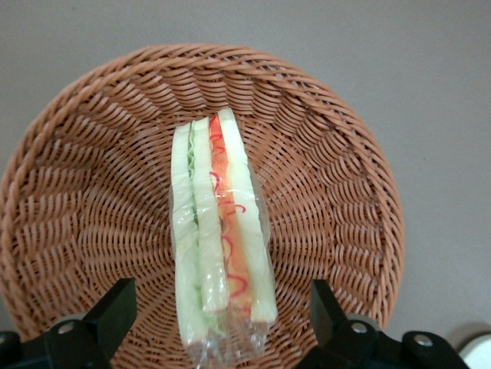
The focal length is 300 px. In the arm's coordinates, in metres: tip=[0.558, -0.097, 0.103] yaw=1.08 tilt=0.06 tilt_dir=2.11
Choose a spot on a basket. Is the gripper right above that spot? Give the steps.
Basket: at (84, 207)
Spot straight below the gripper: (225, 283)
Error right in the picture: about -0.121 m
Error up in the picture: about 0.028 m
Picture right, in the arm's axes = (cos(yaw), sin(yaw)) = (cos(1.08), sin(1.08)) = (0.471, 0.882)
Picture up, in the arm's axes = (-sin(yaw), cos(yaw)) = (-0.882, 0.471)
Move = error right * picture right + error up * picture up = -0.121 * (0.471, 0.882) + 0.028 * (-0.882, 0.471) = (-0.082, -0.094) m
New position = tip + move = (0.558, -0.097) + (-0.082, -0.094) = (0.476, -0.191) m
Distance to move = sqrt((-0.082)^2 + (-0.094)^2) = 0.125 m
Lined up (within 0.02 m)? 0.125 >= 0.02, so no
